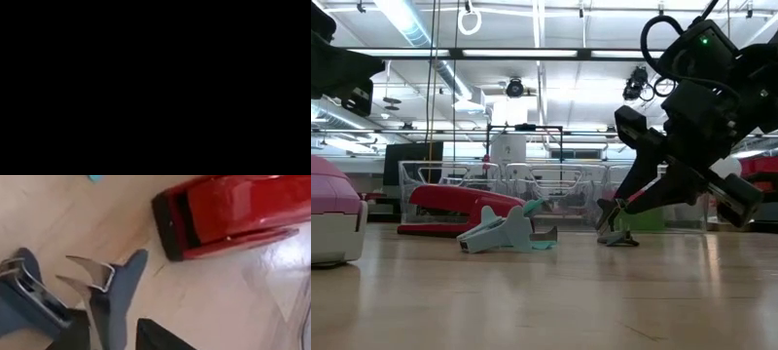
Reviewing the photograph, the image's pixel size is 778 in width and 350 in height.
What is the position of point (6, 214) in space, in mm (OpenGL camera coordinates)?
(-57, 19, -133)

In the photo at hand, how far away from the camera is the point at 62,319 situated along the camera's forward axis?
12.7cm

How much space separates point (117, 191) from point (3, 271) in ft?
0.272

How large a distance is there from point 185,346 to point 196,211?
113 mm

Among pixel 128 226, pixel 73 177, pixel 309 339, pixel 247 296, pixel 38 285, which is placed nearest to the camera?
pixel 38 285

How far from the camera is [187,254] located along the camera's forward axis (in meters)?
0.200

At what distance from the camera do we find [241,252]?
0.902 ft

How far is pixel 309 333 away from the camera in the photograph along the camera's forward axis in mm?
330

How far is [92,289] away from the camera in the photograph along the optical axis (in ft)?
0.416

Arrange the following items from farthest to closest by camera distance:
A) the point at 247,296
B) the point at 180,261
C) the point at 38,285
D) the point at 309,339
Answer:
the point at 309,339 → the point at 247,296 → the point at 180,261 → the point at 38,285

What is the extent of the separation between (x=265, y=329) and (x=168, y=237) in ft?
0.380

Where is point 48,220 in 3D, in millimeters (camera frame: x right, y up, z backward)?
(-45, 17, -148)

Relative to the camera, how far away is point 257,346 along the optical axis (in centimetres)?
26.0

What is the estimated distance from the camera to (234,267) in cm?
26.2

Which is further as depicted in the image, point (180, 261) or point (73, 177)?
point (180, 261)

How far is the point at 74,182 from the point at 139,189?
46mm

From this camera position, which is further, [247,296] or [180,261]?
[247,296]

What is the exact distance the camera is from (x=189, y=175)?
0.805 feet

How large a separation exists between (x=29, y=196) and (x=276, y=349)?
212 mm

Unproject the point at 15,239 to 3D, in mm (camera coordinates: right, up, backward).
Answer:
(-53, 9, -134)

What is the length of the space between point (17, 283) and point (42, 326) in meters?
0.019

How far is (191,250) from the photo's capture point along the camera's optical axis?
19.8 centimetres

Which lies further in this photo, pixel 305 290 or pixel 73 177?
pixel 305 290
